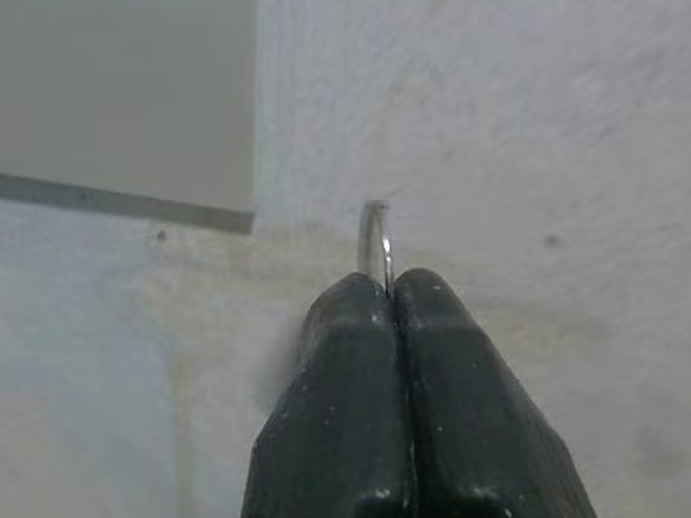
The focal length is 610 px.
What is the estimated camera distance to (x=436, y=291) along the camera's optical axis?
3.41 inches

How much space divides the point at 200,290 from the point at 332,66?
89mm

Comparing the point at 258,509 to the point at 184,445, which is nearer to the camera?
the point at 258,509

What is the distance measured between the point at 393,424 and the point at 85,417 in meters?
0.22

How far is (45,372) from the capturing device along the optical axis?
0.800 feet

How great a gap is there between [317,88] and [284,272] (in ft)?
0.20

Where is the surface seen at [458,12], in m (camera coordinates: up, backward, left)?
(0.062, -0.154, -0.029)

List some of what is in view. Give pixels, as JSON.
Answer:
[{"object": "thin ring", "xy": [376, 239]}]

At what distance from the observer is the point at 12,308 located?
23.4 cm

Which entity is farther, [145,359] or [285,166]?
[145,359]

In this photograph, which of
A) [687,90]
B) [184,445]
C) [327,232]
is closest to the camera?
[687,90]

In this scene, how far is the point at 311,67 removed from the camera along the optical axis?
16.7 centimetres

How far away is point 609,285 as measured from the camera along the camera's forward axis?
0.17 meters

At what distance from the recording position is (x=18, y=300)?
0.759 feet

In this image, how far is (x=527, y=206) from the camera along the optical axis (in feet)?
0.55

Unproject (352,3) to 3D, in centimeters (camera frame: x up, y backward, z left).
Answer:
(6.7, -15.8, -0.2)

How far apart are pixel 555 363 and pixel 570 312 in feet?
0.06

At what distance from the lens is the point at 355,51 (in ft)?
0.53
